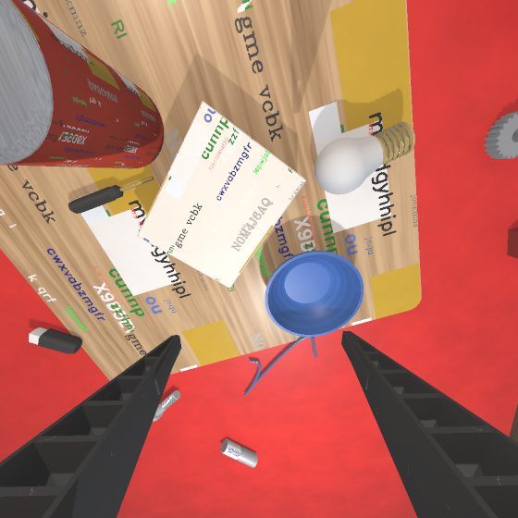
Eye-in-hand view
tcp to the bolt at (166,404) along the approach axis, how far
A rough figure will do. Spell it out. -> one hundred twenty-seven millimetres
Please estimate the fingertips' distance from the bulb at (361,157). A rough figure will do. Spell it out. -> one hundred fifty millimetres
Aligning with point (485,5). Lateral correction? Vertical correction? A rough figure will do. Spell it out. -> right one hundred seventy-three millimetres, then up two hundred six millimetres
Tell me how much farther the gripper must advance to line up with the screwdriver at (102,197). A rough figure will do. Spell it out. -> one hundred sixteen millimetres
L/R offset to the screwdriver at (102,197) from the tips? A rough figure will do. Spell it out. -> left one hundred forty-five millimetres
From the tips of the fingers, how far is it to the bowl at (314,293)? A rough figure will do. Spell it out. -> one hundred fifty-three millimetres
What's the left-right and up-down distance between where the gripper is pointing and the box at (219,198)? A rough figure will do. Spell it out. -> left thirty-two millimetres, then up sixty-five millimetres
Say how far the tool tip is from the can at (67,101). A rough figure will do. Spell it out. -> one hundred thirty-eight millimetres
